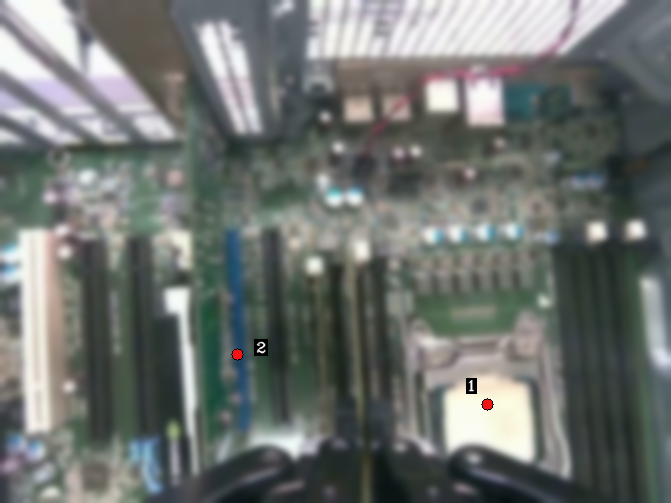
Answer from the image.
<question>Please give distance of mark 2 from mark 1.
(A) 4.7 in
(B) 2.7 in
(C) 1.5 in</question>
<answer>A</answer>
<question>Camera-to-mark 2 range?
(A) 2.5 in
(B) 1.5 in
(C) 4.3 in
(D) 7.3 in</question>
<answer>D</answer>
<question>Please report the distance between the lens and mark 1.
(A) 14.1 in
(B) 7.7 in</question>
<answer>B</answer>
